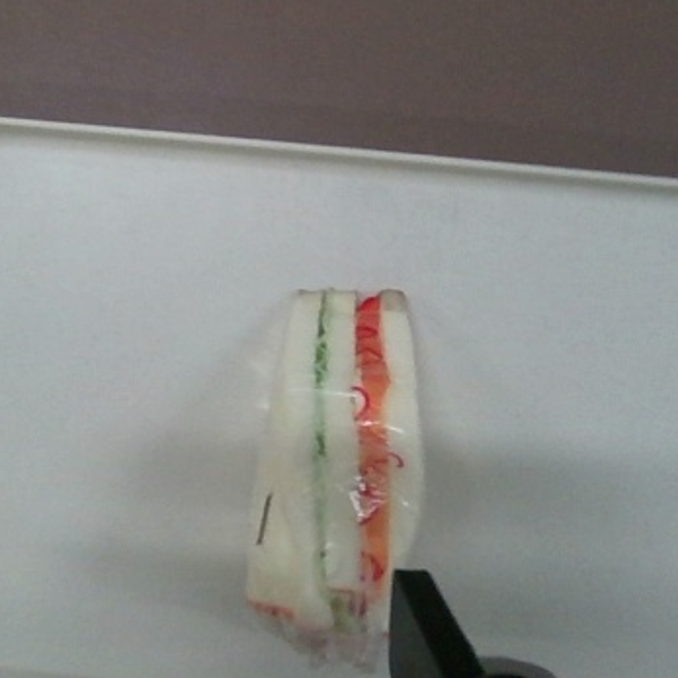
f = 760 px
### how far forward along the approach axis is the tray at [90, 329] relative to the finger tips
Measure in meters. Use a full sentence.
The approach-axis offset between the TCP and the tray at [90, 329] is 0.180 m.

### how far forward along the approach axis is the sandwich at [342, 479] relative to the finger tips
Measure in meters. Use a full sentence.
The approach-axis offset between the TCP and the sandwich at [342, 479] is 0.100 m.

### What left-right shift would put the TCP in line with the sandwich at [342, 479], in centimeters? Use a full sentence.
Seen from the wrist camera, the sandwich at [342, 479] is offset from the fingertips by 5.2 cm right.

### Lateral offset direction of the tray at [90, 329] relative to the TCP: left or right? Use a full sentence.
With the gripper as reference, the tray at [90, 329] sits to the left.

